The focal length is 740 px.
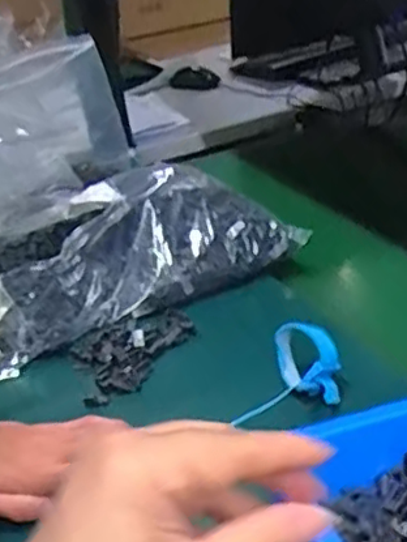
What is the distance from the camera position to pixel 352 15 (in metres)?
1.36

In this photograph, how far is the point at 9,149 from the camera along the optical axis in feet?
2.48

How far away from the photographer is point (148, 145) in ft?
3.80

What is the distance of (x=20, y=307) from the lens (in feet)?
2.40

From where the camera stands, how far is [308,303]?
0.76m

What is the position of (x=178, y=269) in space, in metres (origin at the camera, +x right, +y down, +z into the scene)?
(-0.026, 0.000, 0.746)

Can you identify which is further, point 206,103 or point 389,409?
point 206,103

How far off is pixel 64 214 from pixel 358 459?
18.44 inches

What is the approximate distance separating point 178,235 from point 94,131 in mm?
216

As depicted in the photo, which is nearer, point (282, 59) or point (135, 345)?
point (135, 345)

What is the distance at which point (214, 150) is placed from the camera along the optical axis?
1223mm

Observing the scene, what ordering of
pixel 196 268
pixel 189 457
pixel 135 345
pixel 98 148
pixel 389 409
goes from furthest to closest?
1. pixel 98 148
2. pixel 196 268
3. pixel 135 345
4. pixel 389 409
5. pixel 189 457

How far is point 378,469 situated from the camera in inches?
18.57

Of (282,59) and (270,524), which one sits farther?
(282,59)

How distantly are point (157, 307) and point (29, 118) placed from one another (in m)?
0.27

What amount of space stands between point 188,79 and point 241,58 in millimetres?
151

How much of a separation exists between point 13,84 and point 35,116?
68 mm

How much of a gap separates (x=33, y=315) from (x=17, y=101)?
0.24 m

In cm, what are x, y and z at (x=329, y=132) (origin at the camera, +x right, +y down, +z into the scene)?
(21.3, -23.0, 131.2)

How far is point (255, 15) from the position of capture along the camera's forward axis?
1306 millimetres

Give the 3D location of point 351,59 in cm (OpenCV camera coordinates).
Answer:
(26.4, -37.2, 140.3)

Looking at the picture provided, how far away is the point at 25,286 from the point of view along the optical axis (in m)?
0.75

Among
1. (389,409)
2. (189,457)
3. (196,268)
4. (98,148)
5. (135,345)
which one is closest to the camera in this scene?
(189,457)
